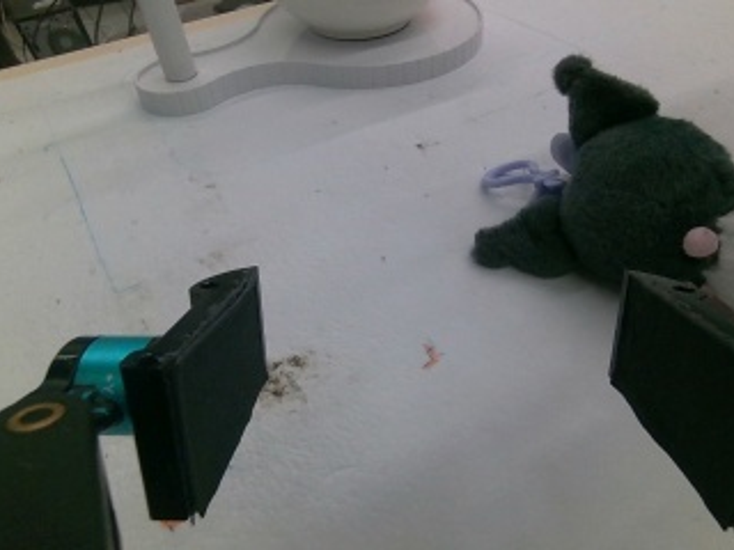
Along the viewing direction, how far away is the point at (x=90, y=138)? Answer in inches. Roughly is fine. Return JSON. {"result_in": 12}
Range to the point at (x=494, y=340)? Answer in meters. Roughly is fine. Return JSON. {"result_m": 0.19}
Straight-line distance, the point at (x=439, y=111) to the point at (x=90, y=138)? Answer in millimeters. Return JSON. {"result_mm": 215}
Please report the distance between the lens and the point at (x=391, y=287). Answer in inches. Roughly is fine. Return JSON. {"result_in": 8}
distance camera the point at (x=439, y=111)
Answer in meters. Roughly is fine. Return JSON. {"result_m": 0.31}
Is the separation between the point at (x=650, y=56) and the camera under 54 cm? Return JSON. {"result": true}
